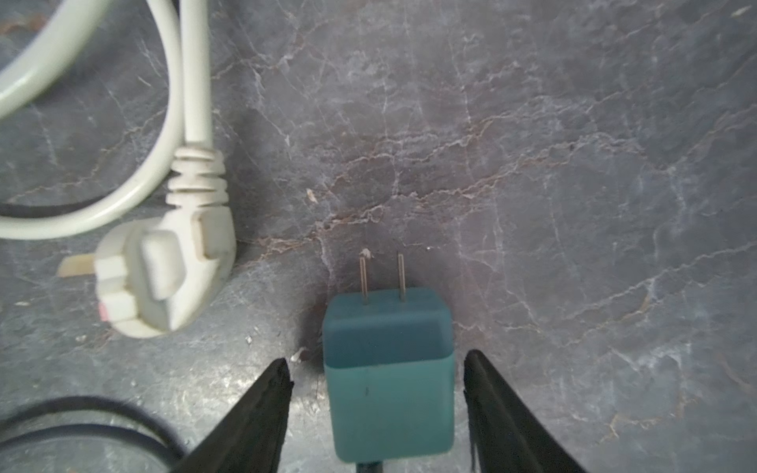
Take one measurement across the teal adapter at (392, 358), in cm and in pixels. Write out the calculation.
Physical size ≈ 4.1 cm
Opposite edges: (324, 363), (453, 354)
Size in pixels = sqrt((453 - 324)^2 + (363 - 354)^2) = 129 px
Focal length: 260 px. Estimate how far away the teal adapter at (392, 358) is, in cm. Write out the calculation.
Distance = focal length * physical size / size in pixels = 260 * 4.1 / 129 = 8.3 cm
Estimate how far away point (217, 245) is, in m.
0.081
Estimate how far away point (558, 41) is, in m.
0.104
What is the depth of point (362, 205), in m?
0.105
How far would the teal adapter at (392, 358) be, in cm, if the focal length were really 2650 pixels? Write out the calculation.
Distance = focal length * physical size / size in pixels = 2650 * 4.1 / 129 = 84.2 cm
